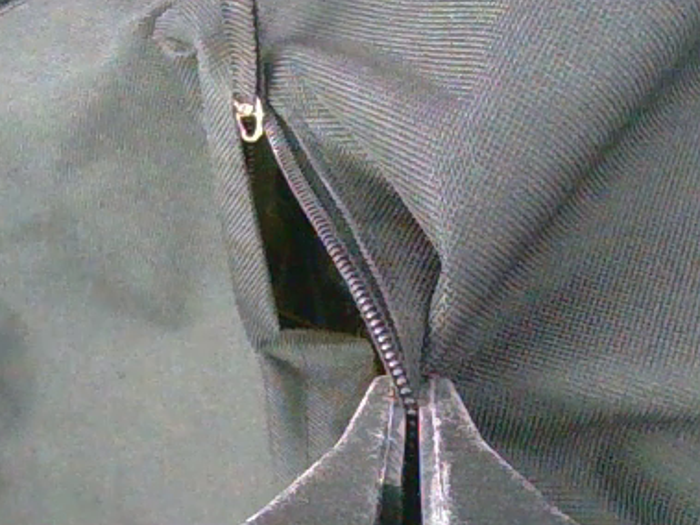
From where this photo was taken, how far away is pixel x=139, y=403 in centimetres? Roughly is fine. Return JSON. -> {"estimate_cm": 29}
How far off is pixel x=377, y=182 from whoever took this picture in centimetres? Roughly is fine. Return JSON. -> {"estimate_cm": 19}
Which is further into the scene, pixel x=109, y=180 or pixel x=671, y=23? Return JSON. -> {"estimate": "pixel x=109, y=180"}
